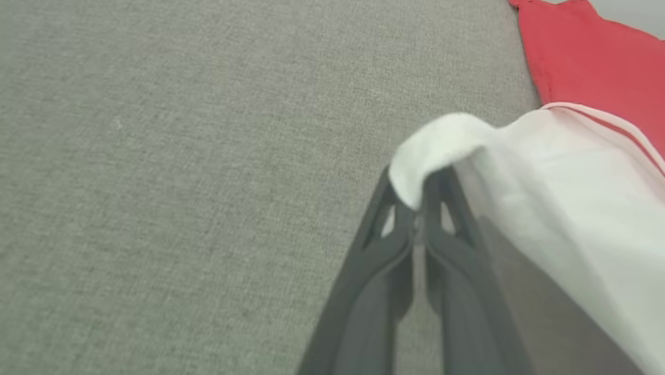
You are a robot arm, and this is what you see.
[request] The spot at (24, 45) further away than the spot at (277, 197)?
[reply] yes
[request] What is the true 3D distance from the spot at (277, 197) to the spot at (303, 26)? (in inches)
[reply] 5.4
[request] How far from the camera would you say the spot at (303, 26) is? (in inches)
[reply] 11.7
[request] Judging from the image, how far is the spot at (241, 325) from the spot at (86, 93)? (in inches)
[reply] 5.5
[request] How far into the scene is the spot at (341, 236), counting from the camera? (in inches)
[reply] 8.0
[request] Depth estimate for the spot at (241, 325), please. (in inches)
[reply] 7.1
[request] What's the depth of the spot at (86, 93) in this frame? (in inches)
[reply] 9.6
